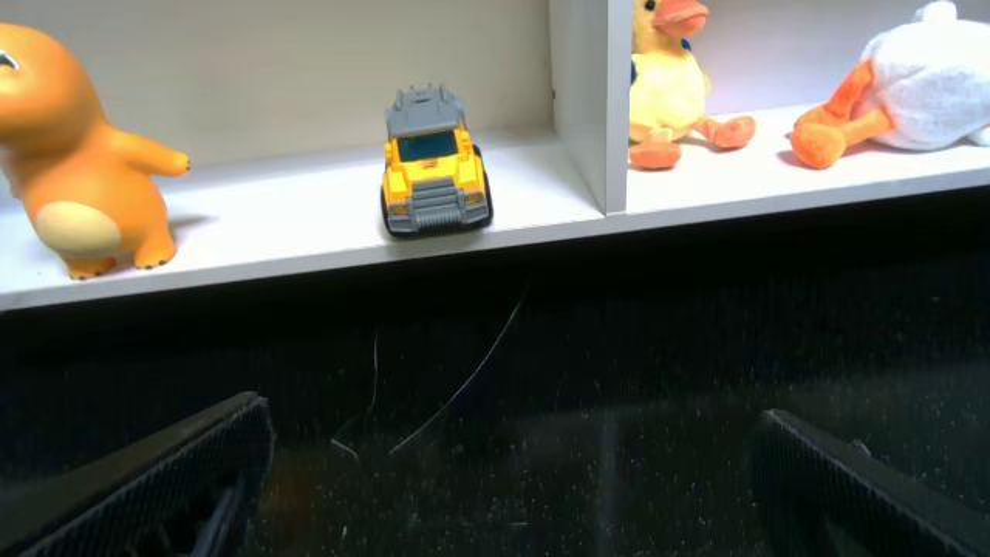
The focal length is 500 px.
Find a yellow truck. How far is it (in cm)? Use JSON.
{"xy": [435, 180], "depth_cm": 27.1}
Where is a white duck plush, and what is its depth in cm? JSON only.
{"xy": [908, 102], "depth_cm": 29.4}
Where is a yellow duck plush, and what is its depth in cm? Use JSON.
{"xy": [669, 92], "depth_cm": 34.1}
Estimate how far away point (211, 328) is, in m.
0.412
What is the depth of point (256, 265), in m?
0.300
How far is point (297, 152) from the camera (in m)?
0.458
